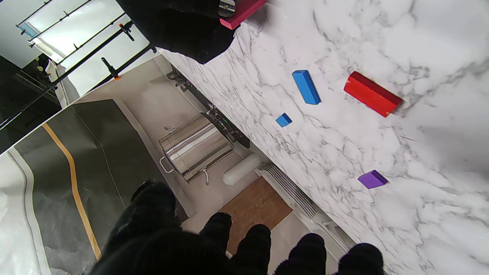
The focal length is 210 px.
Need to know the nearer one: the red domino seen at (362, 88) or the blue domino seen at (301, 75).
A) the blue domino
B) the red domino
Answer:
B
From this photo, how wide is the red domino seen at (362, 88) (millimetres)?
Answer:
18 mm.
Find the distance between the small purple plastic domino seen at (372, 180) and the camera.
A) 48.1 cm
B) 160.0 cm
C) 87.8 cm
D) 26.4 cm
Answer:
D
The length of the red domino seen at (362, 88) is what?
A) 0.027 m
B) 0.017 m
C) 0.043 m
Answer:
C
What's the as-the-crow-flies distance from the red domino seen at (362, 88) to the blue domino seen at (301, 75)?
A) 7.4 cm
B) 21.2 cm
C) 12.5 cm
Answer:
A
